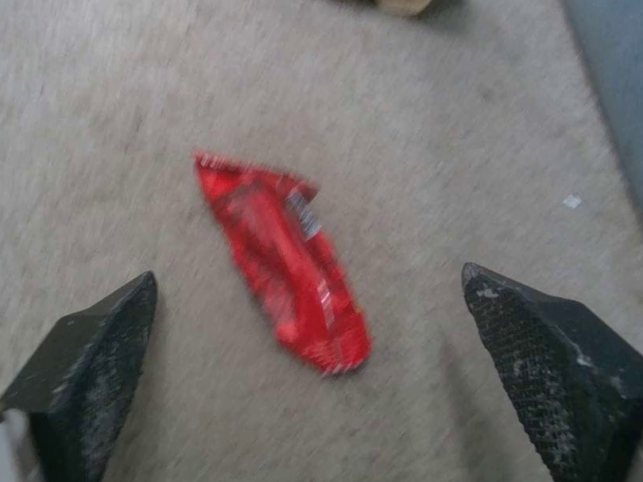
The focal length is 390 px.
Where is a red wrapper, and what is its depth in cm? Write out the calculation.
Position in the image: (285, 267)
Edges: (243, 276), (327, 237)
Size in the image = sqrt((327 - 243)**2 + (276 - 237)**2) = 93 px
Physical size ~ 3.2 cm
Depth = focal length * physical size / size in the image = 390 * 3.2 / 93 = 13.4 cm
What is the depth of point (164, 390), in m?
0.116
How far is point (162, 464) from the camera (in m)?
0.109
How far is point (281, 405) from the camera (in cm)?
12.1
